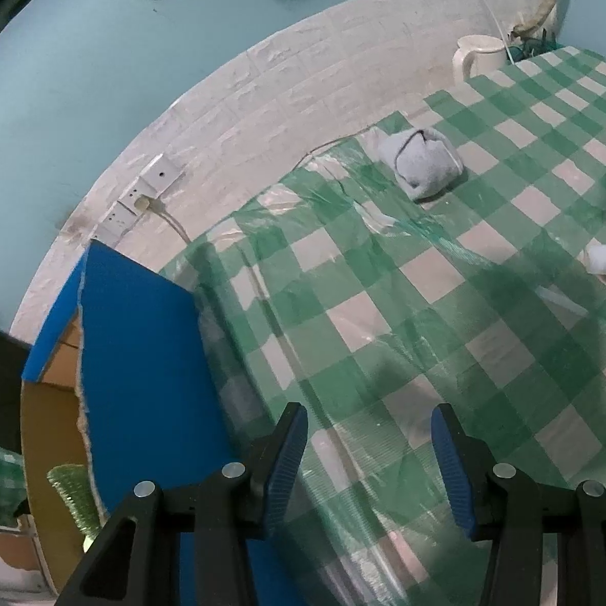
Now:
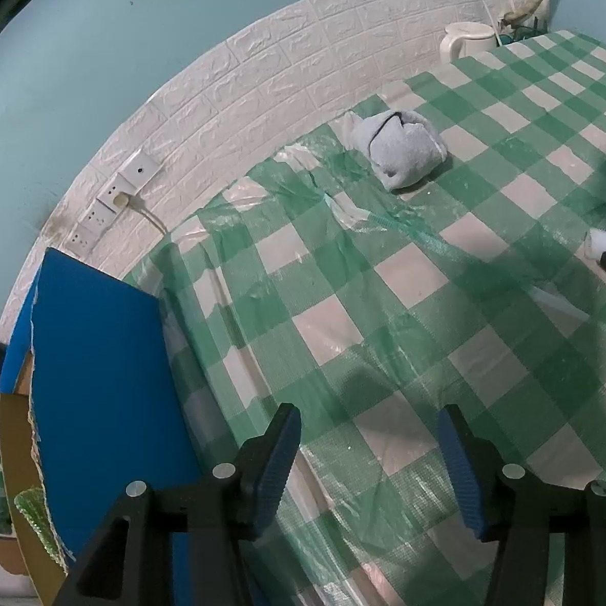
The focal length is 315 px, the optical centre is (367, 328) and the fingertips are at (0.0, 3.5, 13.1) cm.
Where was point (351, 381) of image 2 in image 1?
[379, 366]
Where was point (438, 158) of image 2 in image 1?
[455, 172]
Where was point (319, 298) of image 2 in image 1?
[351, 294]
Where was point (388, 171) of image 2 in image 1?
[412, 183]
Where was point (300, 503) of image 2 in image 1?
[334, 474]
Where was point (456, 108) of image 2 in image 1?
[470, 125]
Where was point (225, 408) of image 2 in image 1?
[263, 391]
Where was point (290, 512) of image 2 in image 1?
[323, 484]
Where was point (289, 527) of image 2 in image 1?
[321, 499]
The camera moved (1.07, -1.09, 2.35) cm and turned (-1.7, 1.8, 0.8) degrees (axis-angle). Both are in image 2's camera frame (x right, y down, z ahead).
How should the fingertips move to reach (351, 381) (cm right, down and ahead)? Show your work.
In image 1: (379, 366)
Lens distortion: small
Corrected for the turn = (379, 366) rotated by (1.7, -1.8, -0.8) degrees = (370, 356)
Shift in y = 356 - 381 = -25 px
Pixels from centre = 356 - 328 = 28 px
Depth = (focal length * move down - pixels from centre * move ahead) / shift = (315 * (-1.09) - 28 * 2.35) / (-25) = (-343.35 - 65.8) / (-25) = -409.15 / (-25) = 16.4 cm
Right of the camera = (x - centre x) * depth / focal length = (351 - 367) * 16.4 / 315 = -0.8 cm
Down from the camera = (y - centre y) * depth / focal length = (381 - 328) * 16.4 / 315 = 2.8 cm
Offset = (right, down, depth) - fingertips = (-0.8, 2.8, 16.4) - (0.0, 3.5, 13.1) = (-0.8, -0.7, 3.3) cm
Between the fingers? no
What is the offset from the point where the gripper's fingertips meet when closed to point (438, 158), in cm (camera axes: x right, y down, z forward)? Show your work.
In image 1: (455, 172)
Lens distortion: too large to triangulate
Depth by eye ≈ 17.8 cm
Right of the camera ≈ 4.6 cm
Down from the camera ≈ -11.0 cm
Offset = (right, down, depth) - fingertips = (4.6, -11.0, 17.8) - (0.0, 3.5, 13.1) = (4.6, -14.5, 4.7) cm
Between the fingers? no
